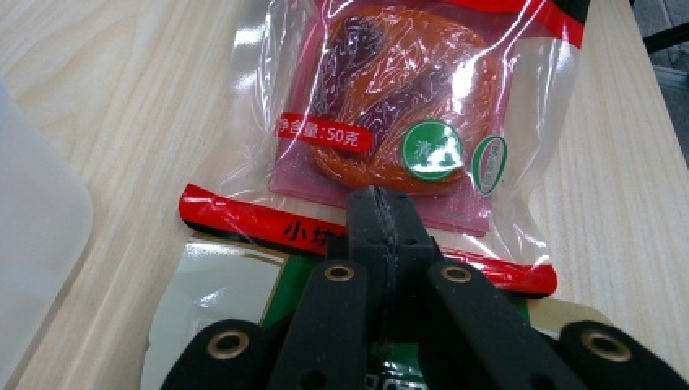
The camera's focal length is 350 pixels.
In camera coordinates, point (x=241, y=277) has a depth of 97mm.
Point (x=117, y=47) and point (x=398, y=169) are 130mm apart.
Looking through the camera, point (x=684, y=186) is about 132mm away.
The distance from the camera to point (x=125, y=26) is 150mm.
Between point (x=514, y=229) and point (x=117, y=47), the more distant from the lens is point (x=117, y=47).
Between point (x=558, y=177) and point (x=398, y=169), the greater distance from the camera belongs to point (x=558, y=177).
